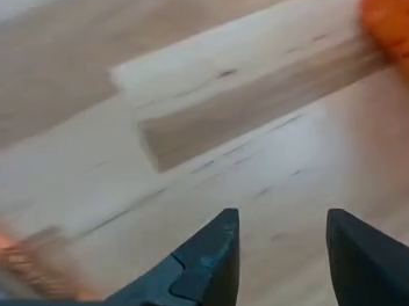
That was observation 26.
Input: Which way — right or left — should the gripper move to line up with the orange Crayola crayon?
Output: Left
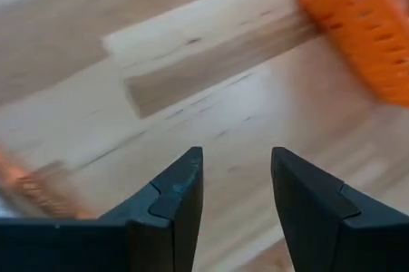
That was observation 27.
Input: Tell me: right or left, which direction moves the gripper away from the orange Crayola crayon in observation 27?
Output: Right
